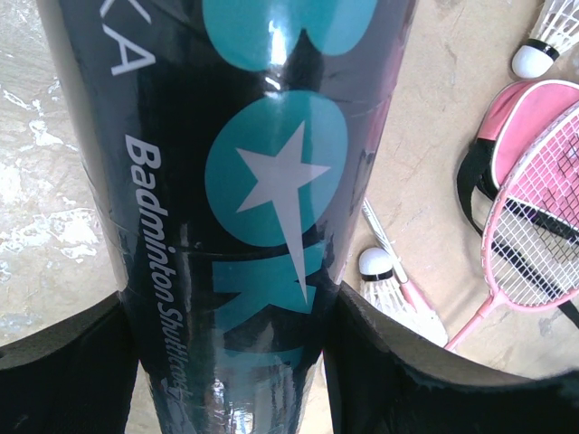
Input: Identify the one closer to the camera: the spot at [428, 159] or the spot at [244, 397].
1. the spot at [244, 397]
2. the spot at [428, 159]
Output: 1
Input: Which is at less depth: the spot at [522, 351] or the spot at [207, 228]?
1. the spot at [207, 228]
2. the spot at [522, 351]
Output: 1
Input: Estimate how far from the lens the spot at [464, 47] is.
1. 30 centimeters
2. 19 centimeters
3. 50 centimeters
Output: 1
